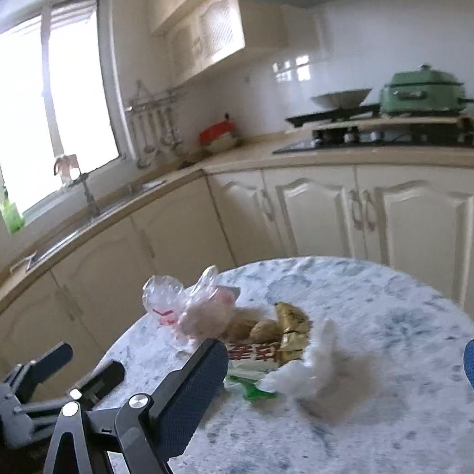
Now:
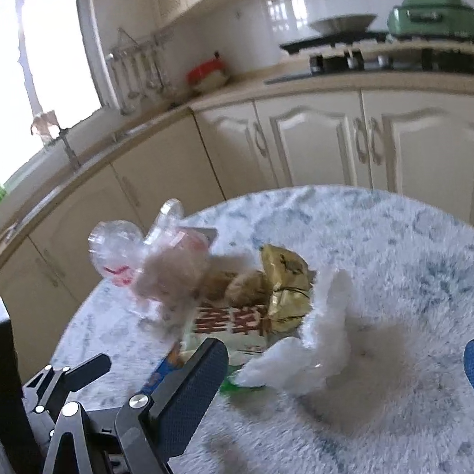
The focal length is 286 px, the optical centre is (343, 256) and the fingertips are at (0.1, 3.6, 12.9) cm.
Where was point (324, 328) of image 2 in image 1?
[318, 355]
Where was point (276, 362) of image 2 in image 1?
[285, 375]
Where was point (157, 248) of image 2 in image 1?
[199, 299]
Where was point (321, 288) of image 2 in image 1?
[316, 330]
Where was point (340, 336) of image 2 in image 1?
[329, 361]
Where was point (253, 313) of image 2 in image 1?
[269, 347]
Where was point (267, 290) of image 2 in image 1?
[280, 332]
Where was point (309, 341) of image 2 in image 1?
[308, 362]
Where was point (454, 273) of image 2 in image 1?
[412, 321]
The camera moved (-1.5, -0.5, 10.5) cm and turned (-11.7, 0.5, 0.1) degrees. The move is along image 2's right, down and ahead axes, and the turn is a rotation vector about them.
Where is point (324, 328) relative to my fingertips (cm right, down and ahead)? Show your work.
In image 1: (318, 355)
Lens distortion: too large to triangulate
Estimated depth: about 17.3 cm
Right of the camera: about -1.1 cm
Down from the camera: about 4.5 cm
From the fingertips = (right, down, depth) - fingertips = (-1.1, 4.5, 17.3) - (0.1, 3.6, 12.9) = (-1.2, 0.9, 4.4) cm
Would the fingertips close on that exact spot? no
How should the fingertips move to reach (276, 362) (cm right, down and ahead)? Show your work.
In image 1: (285, 375)
Lens distortion: too large to triangulate
Estimated depth: about 15.8 cm
Right of the camera: about -4.0 cm
Down from the camera: about 6.3 cm
From the fingertips = (right, down, depth) - fingertips = (-4.0, 6.3, 15.8) - (0.1, 3.6, 12.9) = (-4.1, 2.7, 2.9) cm
Would the fingertips close on that exact spot? no
